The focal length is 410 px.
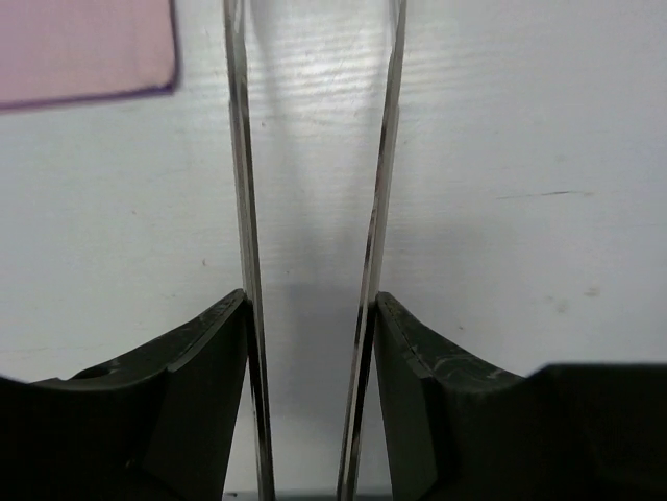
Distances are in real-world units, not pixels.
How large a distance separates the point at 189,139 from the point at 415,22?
0.11 metres

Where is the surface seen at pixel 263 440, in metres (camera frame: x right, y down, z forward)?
(-0.033, 0.097, 0.212)

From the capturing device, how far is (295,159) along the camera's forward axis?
0.19m

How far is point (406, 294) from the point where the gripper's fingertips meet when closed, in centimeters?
6.9

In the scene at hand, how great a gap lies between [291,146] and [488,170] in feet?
0.30

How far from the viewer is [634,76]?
177 mm

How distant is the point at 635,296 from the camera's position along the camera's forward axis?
0.650 ft

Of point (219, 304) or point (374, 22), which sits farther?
point (374, 22)

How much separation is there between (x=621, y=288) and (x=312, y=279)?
0.15m

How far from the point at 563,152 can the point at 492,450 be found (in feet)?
0.58

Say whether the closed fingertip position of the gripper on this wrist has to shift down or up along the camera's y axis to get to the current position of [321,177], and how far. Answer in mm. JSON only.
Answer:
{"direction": "up", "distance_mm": 52}

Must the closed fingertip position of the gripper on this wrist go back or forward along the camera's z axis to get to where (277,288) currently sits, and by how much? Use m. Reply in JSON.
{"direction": "forward", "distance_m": 0.053}

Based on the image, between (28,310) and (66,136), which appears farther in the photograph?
(28,310)

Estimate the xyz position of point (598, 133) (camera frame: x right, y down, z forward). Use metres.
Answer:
(0.123, -0.055, 0.182)

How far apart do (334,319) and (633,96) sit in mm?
169

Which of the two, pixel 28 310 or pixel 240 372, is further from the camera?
pixel 28 310

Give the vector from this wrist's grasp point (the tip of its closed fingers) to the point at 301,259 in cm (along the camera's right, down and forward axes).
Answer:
(-0.6, -1.4, 5.0)

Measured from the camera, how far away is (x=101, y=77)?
18.3cm

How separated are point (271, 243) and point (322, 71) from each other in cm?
8.2

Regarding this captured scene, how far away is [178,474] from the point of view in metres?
0.08

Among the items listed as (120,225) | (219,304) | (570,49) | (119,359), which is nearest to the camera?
(119,359)

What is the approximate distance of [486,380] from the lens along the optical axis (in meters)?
0.07

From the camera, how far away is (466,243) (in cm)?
19.5

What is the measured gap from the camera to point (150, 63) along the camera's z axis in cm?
18.0

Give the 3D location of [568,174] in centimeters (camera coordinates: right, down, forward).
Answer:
(11.2, -3.7, 18.7)

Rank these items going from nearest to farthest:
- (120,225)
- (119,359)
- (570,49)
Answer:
1. (119,359)
2. (570,49)
3. (120,225)

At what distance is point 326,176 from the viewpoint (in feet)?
0.62
